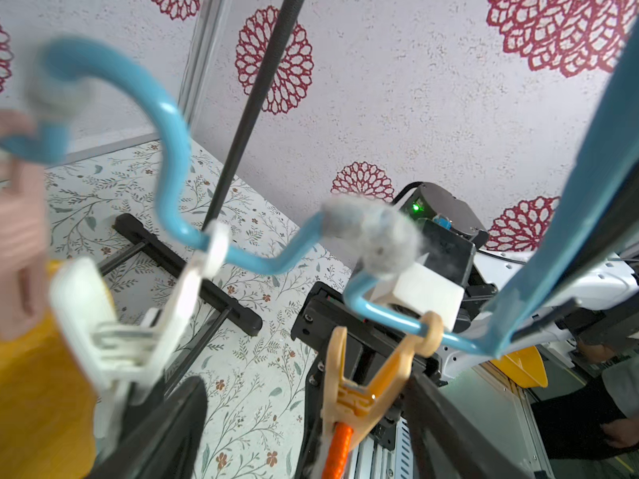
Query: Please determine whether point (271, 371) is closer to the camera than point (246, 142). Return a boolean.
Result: false
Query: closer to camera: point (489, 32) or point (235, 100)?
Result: point (489, 32)
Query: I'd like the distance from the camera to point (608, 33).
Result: around 47 cm
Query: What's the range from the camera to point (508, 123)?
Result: around 57 cm
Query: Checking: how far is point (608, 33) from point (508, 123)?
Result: around 17 cm
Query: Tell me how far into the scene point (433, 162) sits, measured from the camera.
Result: around 65 cm
